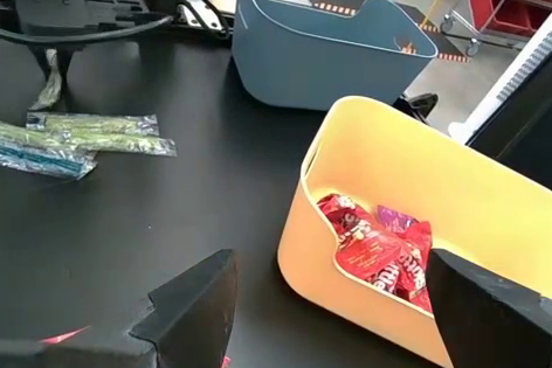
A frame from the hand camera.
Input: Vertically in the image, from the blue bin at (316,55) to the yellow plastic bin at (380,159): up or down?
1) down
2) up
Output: 1
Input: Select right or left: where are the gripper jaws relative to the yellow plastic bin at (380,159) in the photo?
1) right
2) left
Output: 2
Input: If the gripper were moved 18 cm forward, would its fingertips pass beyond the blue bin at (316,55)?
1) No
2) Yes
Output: 1
